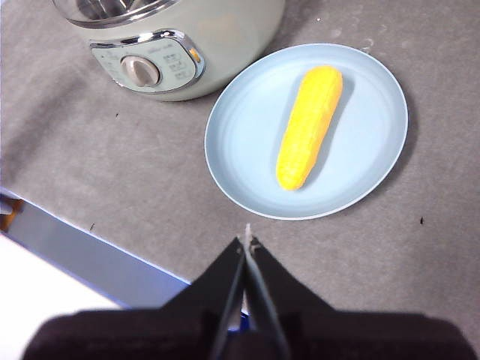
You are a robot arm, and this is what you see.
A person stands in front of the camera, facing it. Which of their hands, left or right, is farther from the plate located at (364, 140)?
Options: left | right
right

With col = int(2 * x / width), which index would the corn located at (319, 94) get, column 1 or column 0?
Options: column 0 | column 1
column 1

